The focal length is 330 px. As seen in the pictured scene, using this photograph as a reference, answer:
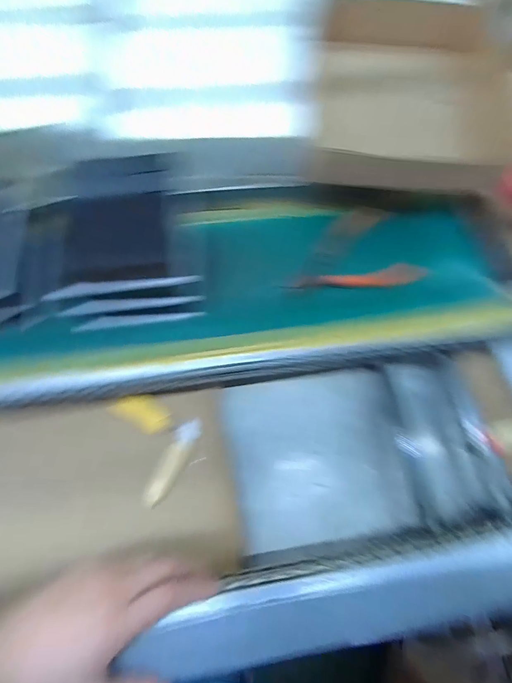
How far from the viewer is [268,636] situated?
274mm

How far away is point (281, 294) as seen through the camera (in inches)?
14.82

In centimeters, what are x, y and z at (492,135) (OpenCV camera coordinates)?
(27.0, -23.5, 37.6)

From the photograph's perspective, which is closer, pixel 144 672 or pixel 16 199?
pixel 144 672

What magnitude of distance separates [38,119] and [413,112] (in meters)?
0.443

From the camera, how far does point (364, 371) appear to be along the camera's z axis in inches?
16.71

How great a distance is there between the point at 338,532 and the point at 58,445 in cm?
37.2

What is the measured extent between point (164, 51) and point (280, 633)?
64.9 cm

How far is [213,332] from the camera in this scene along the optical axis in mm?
382

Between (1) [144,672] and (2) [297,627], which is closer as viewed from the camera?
(1) [144,672]

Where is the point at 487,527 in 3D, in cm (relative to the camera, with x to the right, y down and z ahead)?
(20.8, 16.7, 29.6)

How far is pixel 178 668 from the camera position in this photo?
24.5cm

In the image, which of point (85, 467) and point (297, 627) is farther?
point (85, 467)

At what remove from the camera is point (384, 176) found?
1.328ft

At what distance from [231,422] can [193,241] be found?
231 mm

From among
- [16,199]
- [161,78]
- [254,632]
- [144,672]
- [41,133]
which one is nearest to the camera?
[144,672]

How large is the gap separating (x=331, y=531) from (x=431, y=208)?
15.74 inches

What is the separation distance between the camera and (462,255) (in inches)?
14.35

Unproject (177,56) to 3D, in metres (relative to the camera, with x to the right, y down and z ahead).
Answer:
(-0.103, -0.372, 0.431)

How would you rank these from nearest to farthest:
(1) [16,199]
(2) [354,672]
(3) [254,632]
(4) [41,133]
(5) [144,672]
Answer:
1. (5) [144,672]
2. (3) [254,632]
3. (1) [16,199]
4. (4) [41,133]
5. (2) [354,672]

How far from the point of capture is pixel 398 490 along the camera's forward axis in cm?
37.4

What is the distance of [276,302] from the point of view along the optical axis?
1.240ft

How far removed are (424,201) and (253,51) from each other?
29.4cm
